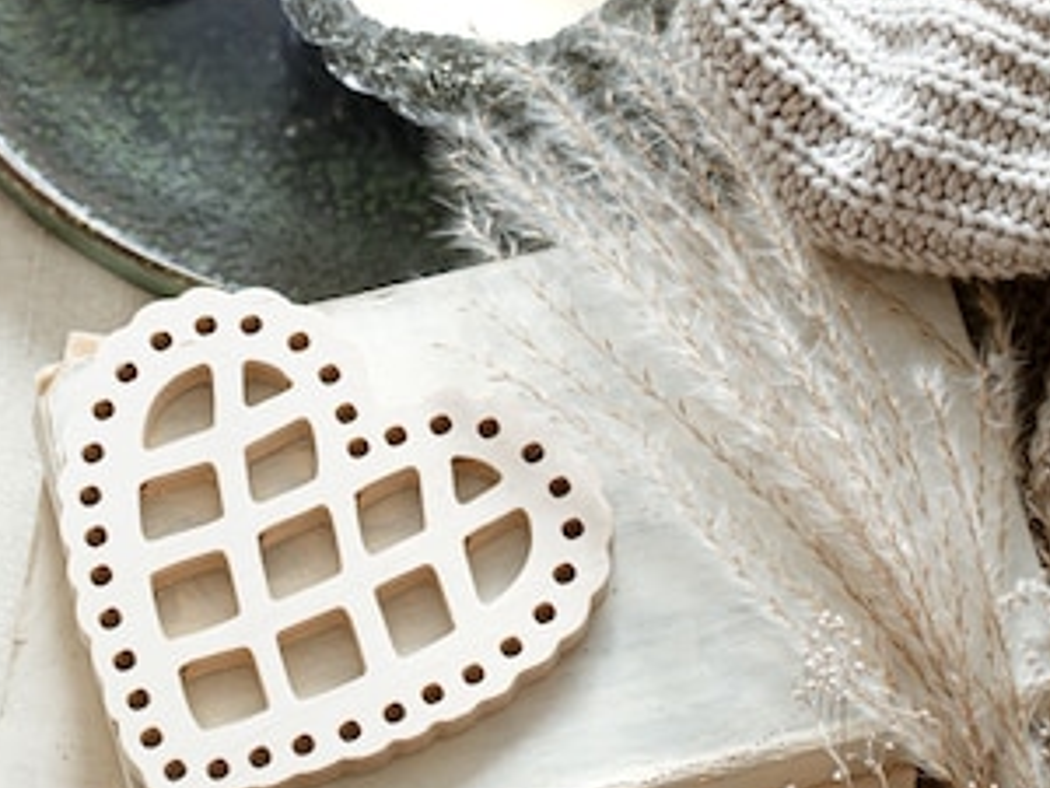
Distance, the dried flower sprig at pixel (x=792, y=411) to the wooden heart ornament at pixel (x=302, y=551)? I need it in centimetres. Leave out the unit. Answer: 10.5
Range to the dried flower sprig at pixel (x=792, y=411)? I need it in centimetres. Leave out the unit. Answer: 72.6
